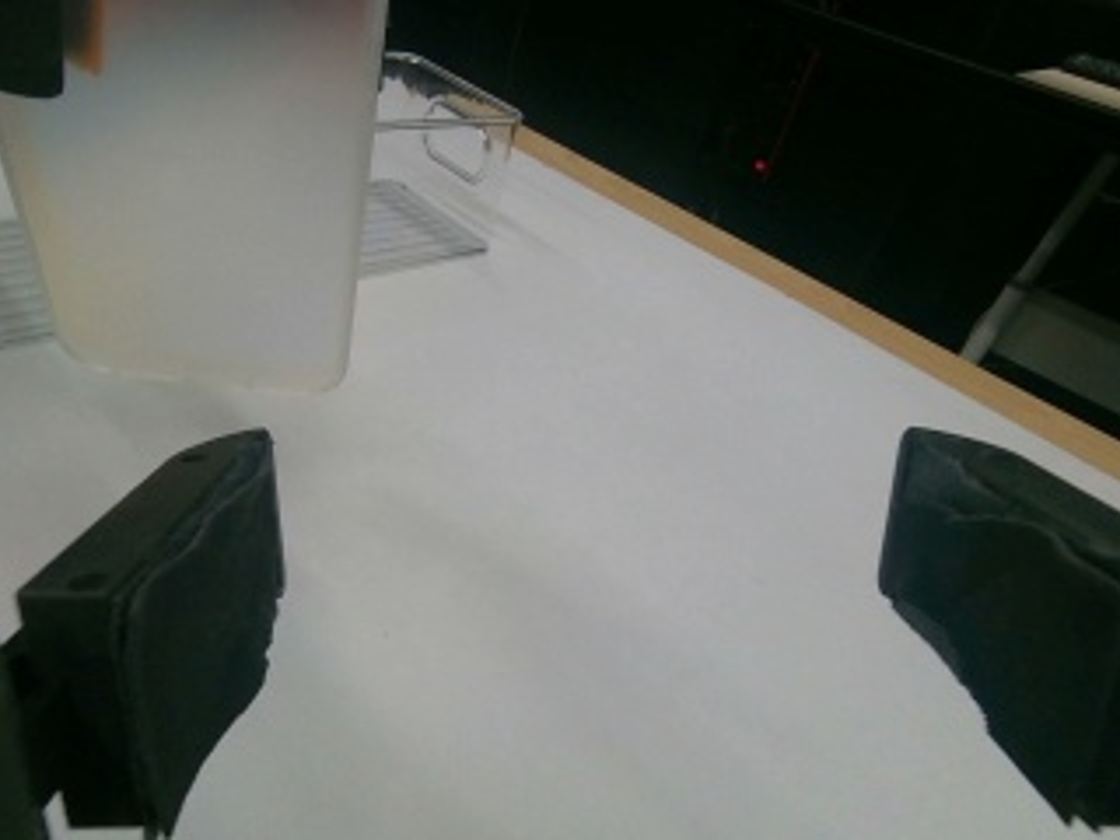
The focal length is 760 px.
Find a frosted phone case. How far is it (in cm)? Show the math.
Location: (187, 169)
Endpoints: (15, 194), (362, 194)
Apparent span = 362 − 15 = 347 px
Real span ≈ 7.2 cm
Depth = focal length × real span / apparent span = 760 × 7.2 / 347 = 15.8 cm
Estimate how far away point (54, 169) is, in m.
0.153
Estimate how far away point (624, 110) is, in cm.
149.5
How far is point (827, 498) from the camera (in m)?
0.304
